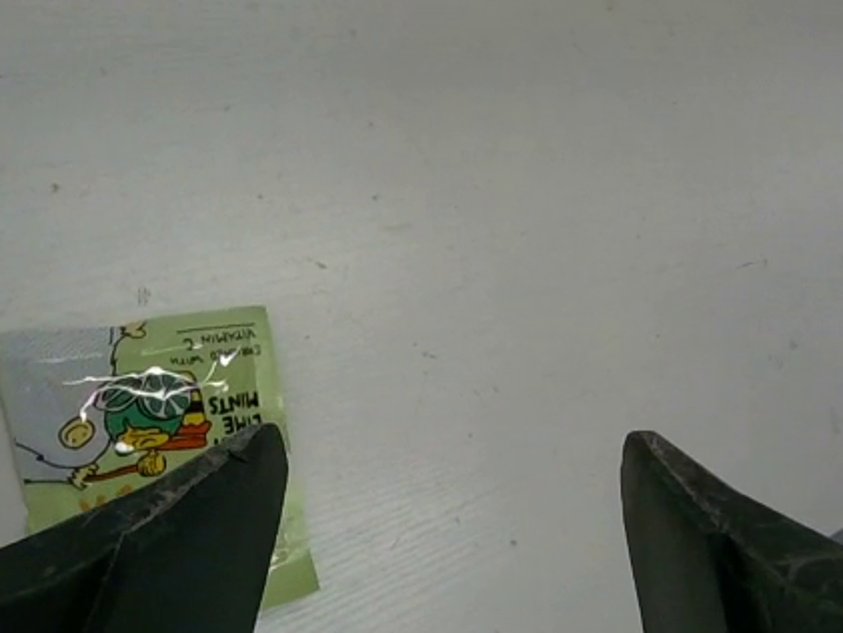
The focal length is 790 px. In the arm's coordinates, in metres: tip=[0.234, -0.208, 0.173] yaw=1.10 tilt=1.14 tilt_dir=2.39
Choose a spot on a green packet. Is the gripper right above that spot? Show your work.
Green packet: pixel (107, 405)
Where the gripper would land: (243, 470)
Error right in the picture ≈ -0.047 m
Error up in the picture ≈ 0.020 m
Picture right, in the arm's axes = (cos(yaw), sin(yaw)) = (cos(1.10), sin(1.10)) = (0.454, 0.891)
Picture up, in the arm's axes = (-sin(yaw), cos(yaw)) = (-0.891, 0.454)
Move = error right × picture right + error up × picture up = -0.047 × (0.454, 0.891) + 0.020 × (-0.891, 0.454) = (-0.039, -0.033) m
New position = tip + move = (0.234, -0.208) + (-0.039, -0.033) = (0.195, -0.241) m
Distance to move = √((-0.039)² + (-0.033)²) = 0.051 m
Lined up (within 0.02 m)? 0.051 ≥ 0.02, so no
